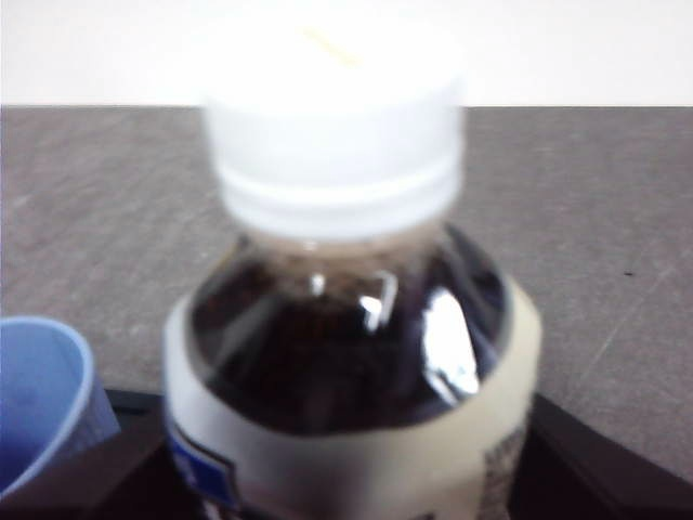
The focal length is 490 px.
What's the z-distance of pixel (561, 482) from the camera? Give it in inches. 3.1
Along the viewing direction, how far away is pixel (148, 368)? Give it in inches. 11.2
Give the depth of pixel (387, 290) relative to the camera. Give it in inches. 2.9
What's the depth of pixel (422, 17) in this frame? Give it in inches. 20.2
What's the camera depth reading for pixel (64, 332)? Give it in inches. 6.3
